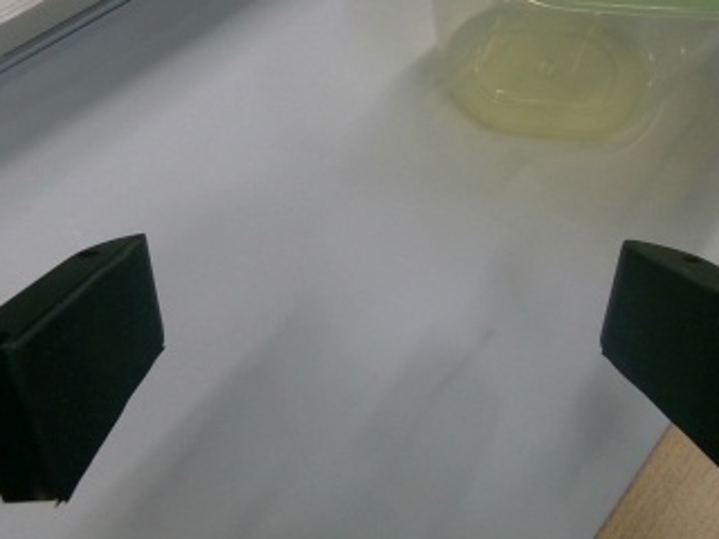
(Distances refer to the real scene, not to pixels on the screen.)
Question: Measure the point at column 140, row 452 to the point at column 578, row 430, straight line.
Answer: 10.4 cm.

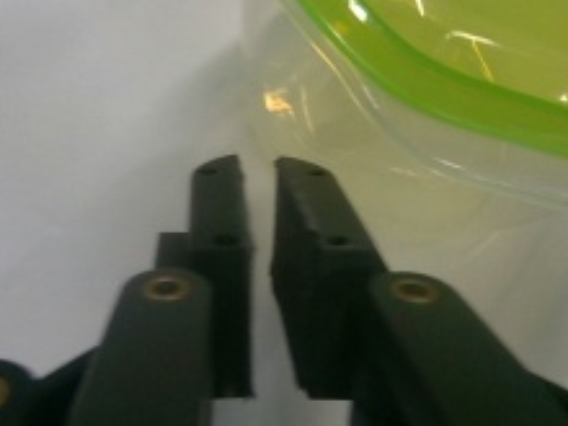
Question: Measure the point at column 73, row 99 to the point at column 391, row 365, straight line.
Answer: 9.3 cm.

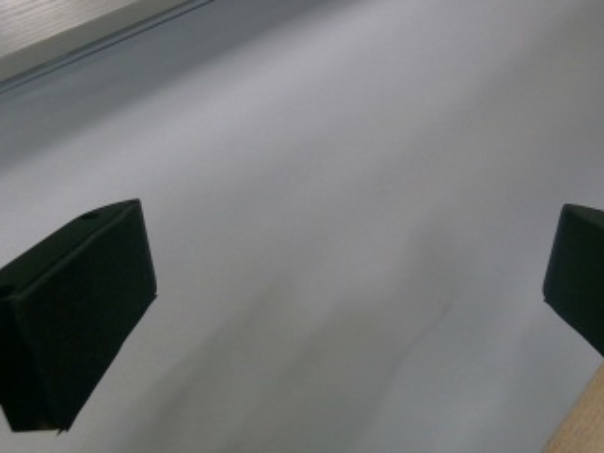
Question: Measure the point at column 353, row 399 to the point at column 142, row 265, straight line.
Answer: 7.1 cm.

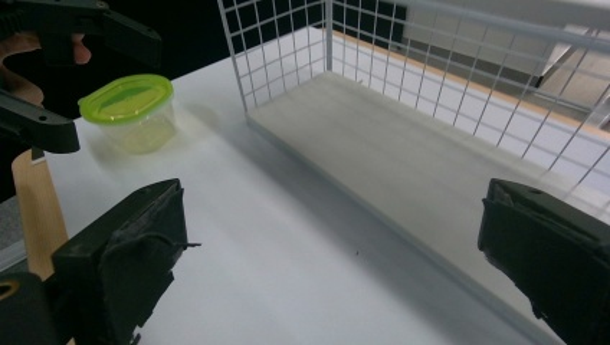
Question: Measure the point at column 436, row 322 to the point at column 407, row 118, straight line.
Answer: 22.7 cm.

